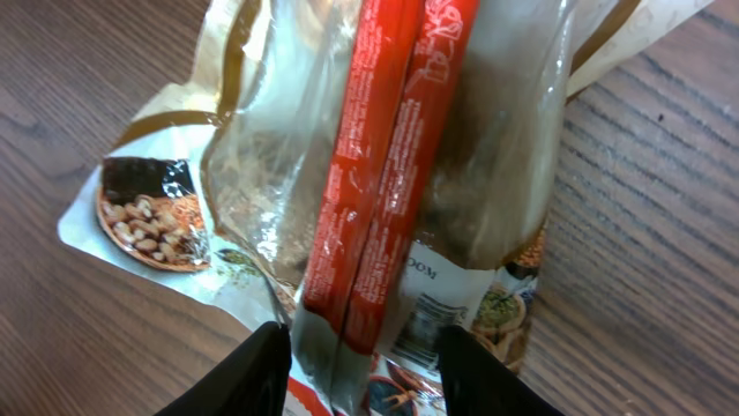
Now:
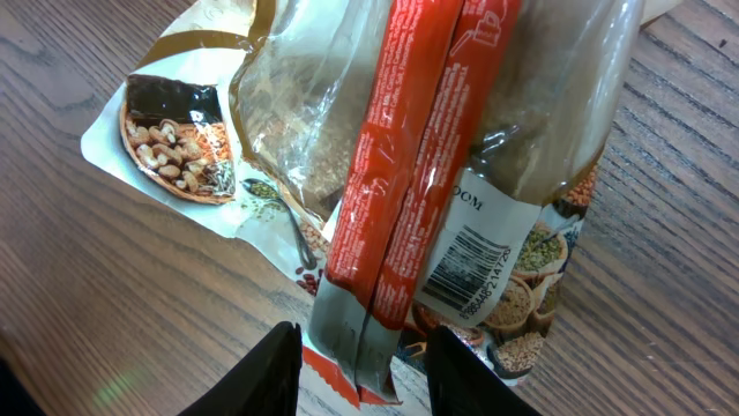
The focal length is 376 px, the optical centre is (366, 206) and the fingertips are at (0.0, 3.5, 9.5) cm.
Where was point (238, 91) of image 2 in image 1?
[208, 167]
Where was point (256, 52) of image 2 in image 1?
[225, 127]
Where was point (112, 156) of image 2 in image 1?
[91, 236]
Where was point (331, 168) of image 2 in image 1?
[298, 240]
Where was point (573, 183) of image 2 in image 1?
[522, 248]
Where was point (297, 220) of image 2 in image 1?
[272, 283]
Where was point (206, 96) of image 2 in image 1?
[179, 170]
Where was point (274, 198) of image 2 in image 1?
[249, 263]
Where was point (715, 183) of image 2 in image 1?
[670, 244]
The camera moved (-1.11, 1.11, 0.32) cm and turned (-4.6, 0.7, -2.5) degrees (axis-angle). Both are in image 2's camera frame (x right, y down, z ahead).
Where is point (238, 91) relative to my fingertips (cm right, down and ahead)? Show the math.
Same point in image 1: (208, 167)
Lens distortion: small
With the camera's turn undone = (208, 167) rotated by (4.6, -0.7, 2.5) degrees = (203, 129)
Parallax in y = 129 - 91 = 38 px
Pixels from centre = 129 - 206 = -77 px
Depth = (focal length * move down - pixels from centre * move ahead) / parallax = (376 * 1.11 - (-77) * 0.32) / 38 = (417.36 - (-24.64)) / 38 = 442 / 38 = 11.6 cm
Right of the camera = (x - centre x) * depth / focal length = (238 - 366) * 11.6 / 376 = -3.9 cm
Down from the camera = (y - centre y) * depth / focal length = (91 - 206) * 11.6 / 376 = -3.5 cm
Offset = (right, down, depth) - fingertips = (-3.9, -3.5, 11.6) - (0.0, 3.5, 9.5) = (-3.9, -7.0, 2.1) cm
Between the fingers? no
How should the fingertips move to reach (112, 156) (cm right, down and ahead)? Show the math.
Same point in image 1: (91, 236)
Lens distortion: small
With the camera's turn undone = (91, 236) rotated by (4.6, -0.7, 2.5) degrees = (84, 194)
Parallax in y = 194 - 156 = 38 px
Pixels from centre = 194 - 206 = -12 px
Depth = (focal length * move down - pixels from centre * move ahead) / parallax = (376 * 1.11 - (-12) * 0.32) / 38 = (417.36 - (-3.84)) / 38 = 421.2 / 38 = 11.1 cm
Right of the camera = (x - centre x) * depth / focal length = (112 - 366) * 11.1 / 376 = -7.5 cm
Down from the camera = (y - centre y) * depth / focal length = (156 - 206) * 11.1 / 376 = -1.5 cm
Offset = (right, down, depth) - fingertips = (-7.5, -1.5, 11.1) - (0.0, 3.5, 9.5) = (-7.5, -5.0, 1.6) cm
Between the fingers? no
